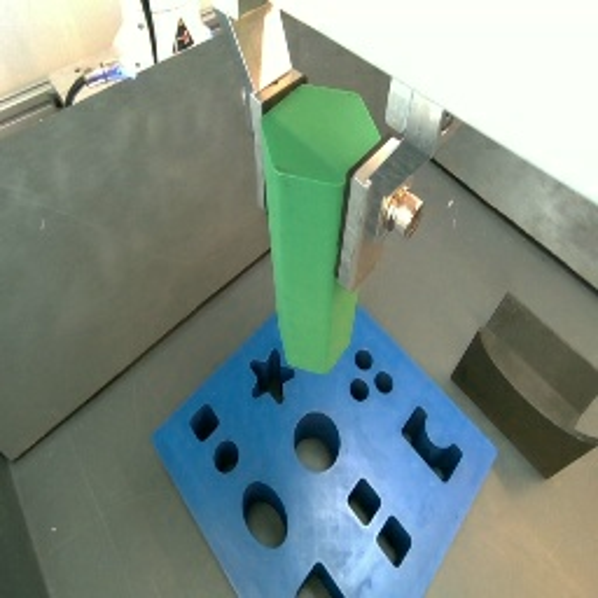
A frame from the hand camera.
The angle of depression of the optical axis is 53 degrees.
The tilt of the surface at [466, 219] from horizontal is 0 degrees.
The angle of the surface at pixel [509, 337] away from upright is 25 degrees.
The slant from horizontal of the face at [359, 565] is 1 degree.
